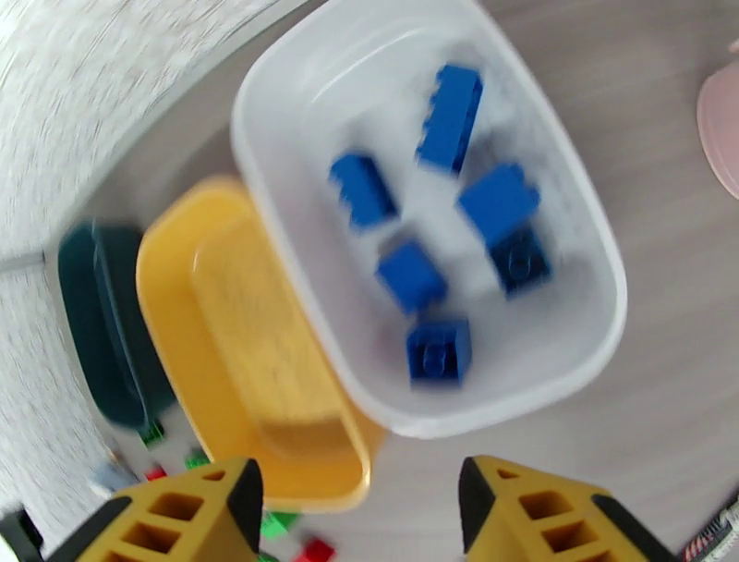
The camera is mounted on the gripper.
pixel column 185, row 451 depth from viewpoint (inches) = 16.8
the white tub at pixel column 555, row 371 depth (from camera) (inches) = 6.8
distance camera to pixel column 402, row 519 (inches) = 12.0
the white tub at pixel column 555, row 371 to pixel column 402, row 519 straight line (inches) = 8.8
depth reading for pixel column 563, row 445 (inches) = 9.2
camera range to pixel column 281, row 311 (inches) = 11.9
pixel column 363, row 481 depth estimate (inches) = 9.0
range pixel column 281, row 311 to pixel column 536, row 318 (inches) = 7.4
